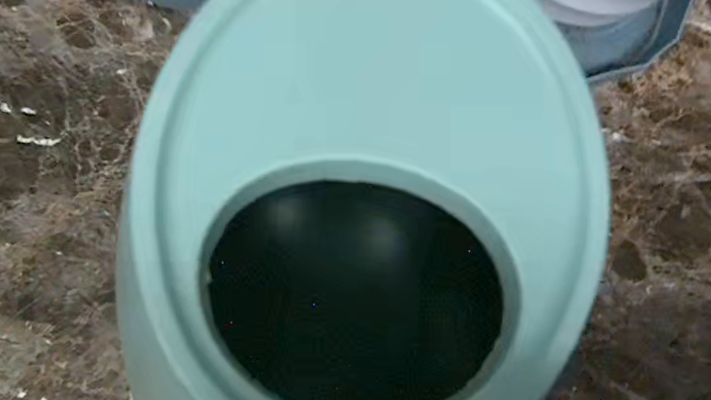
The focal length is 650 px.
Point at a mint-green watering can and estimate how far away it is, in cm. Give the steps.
Pixel: (367, 200)
Opposite edges: (152, 91), (585, 317)
Apparent size = √((585 − 152)² + (317 − 91)²) = 488 px
Actual size ≈ 7.7 cm
Depth = focal length × actual size / apparent size = 650 × 7.7 / 488 = 10.3 cm
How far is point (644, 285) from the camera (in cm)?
28.6
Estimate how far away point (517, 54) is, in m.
0.11
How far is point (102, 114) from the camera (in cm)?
28.1
